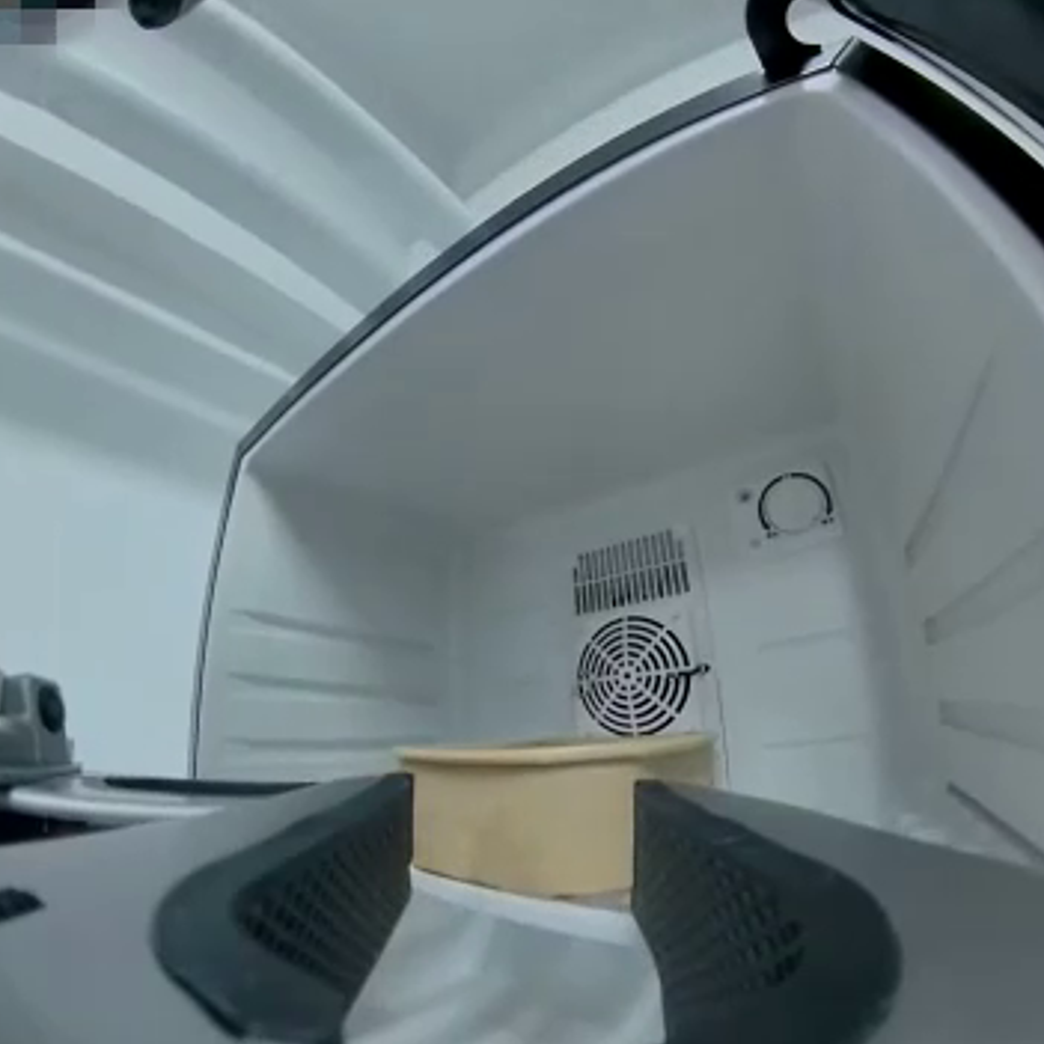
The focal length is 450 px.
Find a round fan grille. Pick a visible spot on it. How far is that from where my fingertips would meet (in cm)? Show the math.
Where the fingertips would meet: pixel (497, 784), depth ≈ 10.7 cm
Round fan grille: pixel (632, 670), depth ≈ 29.8 cm
Forward = object depth - fingertip depth = 29.8 - 10.7 = 19.1 cm
Right of the fingertips ≈ 7.9 cm
Down from the fingertips ≈ 1.3 cm
Distance = sqrt(forward^2 + right^2 + down^2) = sqrt(19.1^2 + 7.9^2 + 1.3^2) = 20.7 cm
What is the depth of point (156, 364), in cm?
68.4
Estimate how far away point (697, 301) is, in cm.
17.5
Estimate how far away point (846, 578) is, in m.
0.23
